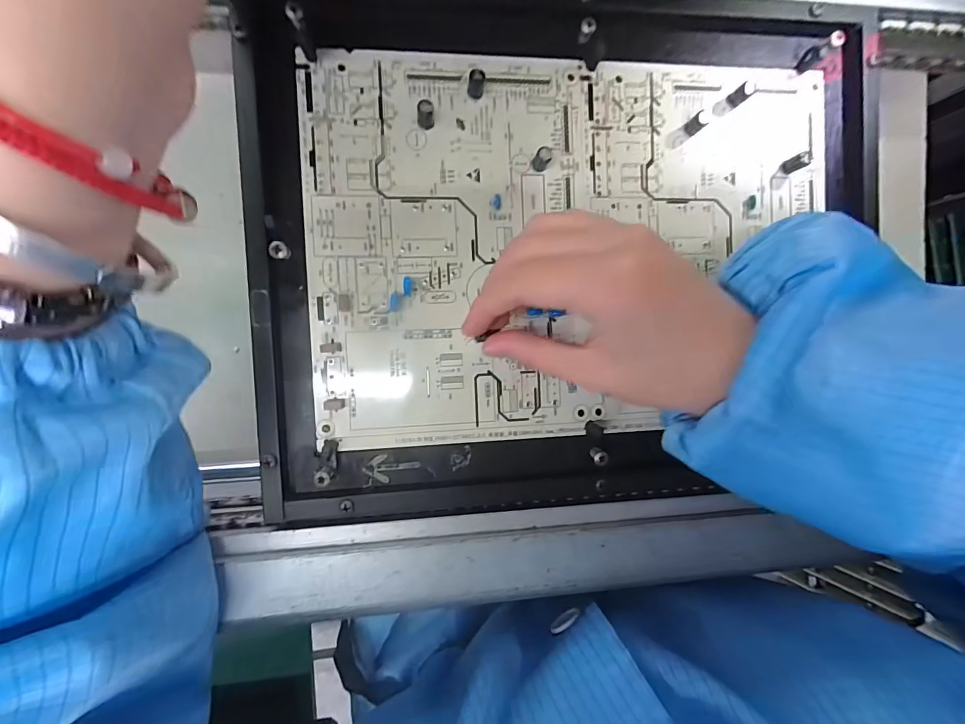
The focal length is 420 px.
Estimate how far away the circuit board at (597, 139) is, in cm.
22.1
